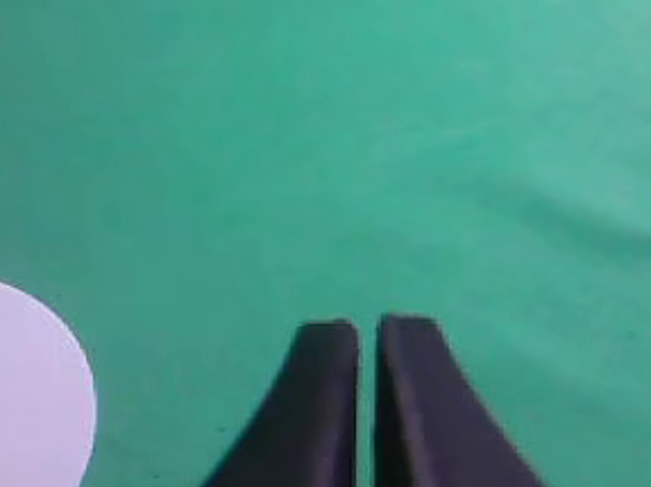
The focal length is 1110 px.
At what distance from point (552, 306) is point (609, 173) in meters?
0.06

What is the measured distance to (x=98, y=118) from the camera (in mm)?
451

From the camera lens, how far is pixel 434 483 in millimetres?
87

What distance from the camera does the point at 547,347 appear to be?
0.38 m

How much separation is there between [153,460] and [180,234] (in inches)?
3.41

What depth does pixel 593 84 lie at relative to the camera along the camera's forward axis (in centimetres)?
43.9

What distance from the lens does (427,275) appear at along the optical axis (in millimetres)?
396

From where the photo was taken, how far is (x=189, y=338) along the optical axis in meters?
0.39

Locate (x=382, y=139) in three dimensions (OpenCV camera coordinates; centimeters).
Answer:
(2.2, -4.1, 43.2)

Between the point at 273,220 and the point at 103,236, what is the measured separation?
6.3cm

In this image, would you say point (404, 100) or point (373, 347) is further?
point (404, 100)

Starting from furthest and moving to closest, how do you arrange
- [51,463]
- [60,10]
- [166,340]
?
1. [60,10]
2. [166,340]
3. [51,463]

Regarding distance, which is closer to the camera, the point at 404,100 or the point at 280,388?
the point at 280,388

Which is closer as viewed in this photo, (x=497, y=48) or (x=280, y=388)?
(x=280, y=388)

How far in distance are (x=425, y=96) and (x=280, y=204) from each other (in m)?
0.08

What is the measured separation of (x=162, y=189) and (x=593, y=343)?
0.17 meters

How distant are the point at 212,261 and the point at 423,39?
0.439 ft

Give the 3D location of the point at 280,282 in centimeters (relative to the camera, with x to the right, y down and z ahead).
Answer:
(-1.6, 1.3, 40.1)

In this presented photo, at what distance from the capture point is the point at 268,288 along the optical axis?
1.309ft

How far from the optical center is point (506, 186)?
415 millimetres

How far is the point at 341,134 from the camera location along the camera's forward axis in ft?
1.43

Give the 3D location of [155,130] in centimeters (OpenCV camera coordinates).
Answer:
(-6.8, -4.5, 44.5)

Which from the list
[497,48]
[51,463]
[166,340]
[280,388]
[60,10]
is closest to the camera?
[280,388]
